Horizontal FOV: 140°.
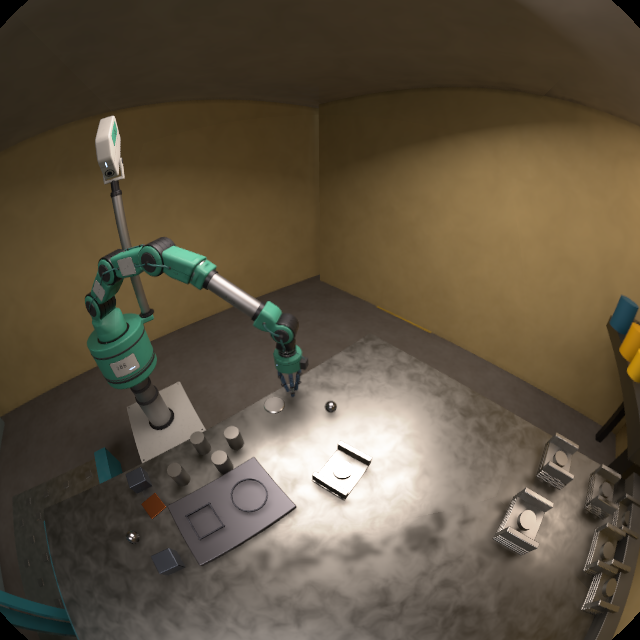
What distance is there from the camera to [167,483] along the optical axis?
633 mm

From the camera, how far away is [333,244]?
3468 millimetres

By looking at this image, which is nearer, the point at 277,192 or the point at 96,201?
the point at 96,201

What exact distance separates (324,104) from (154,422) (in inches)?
147.78

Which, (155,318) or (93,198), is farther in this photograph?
(155,318)

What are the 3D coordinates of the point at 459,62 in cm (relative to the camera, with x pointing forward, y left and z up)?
(97.4, -96.2, 177.7)

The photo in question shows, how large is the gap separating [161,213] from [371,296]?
2.68 m

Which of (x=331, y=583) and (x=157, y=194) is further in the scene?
(x=157, y=194)

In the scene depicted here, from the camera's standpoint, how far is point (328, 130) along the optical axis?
268.8 cm

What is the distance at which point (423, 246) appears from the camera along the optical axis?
2477 millimetres

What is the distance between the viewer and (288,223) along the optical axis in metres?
3.37

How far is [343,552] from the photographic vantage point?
1.628 ft

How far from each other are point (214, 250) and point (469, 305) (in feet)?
9.38

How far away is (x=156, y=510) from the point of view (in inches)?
21.26

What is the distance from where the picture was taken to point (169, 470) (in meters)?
0.61

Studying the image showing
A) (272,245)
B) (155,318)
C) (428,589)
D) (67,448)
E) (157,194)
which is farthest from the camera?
(272,245)

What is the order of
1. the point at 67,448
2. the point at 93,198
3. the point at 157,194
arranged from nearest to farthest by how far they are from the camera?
the point at 67,448, the point at 93,198, the point at 157,194

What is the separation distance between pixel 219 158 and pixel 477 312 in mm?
3171

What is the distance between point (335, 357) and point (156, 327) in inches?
97.73

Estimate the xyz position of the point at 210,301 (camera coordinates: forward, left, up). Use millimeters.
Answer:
(3057, 1365, 231)

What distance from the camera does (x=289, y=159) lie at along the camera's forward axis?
2.92 metres

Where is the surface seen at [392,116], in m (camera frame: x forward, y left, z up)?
(2.038, -0.744, 2.088)

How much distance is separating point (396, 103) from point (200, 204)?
234.5cm
